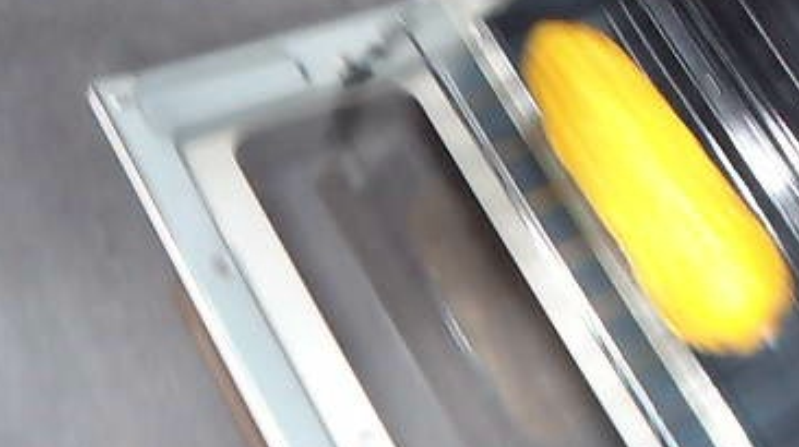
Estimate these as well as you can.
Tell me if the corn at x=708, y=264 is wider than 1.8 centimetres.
yes

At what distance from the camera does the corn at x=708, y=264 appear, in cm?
The range from the camera to the corn at x=708, y=264 is 33.1 centimetres.

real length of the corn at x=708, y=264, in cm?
The real-world length of the corn at x=708, y=264 comes to approximately 14.0 centimetres.

